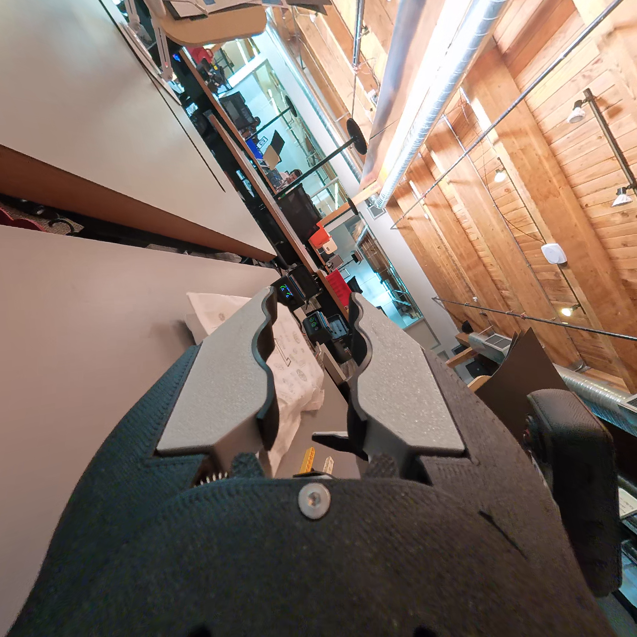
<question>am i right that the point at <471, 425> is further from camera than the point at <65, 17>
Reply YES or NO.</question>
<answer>NO</answer>
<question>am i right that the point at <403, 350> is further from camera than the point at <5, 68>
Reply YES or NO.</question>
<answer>NO</answer>
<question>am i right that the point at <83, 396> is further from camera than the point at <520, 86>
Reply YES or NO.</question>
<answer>NO</answer>
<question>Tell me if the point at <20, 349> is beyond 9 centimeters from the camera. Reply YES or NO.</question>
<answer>YES</answer>
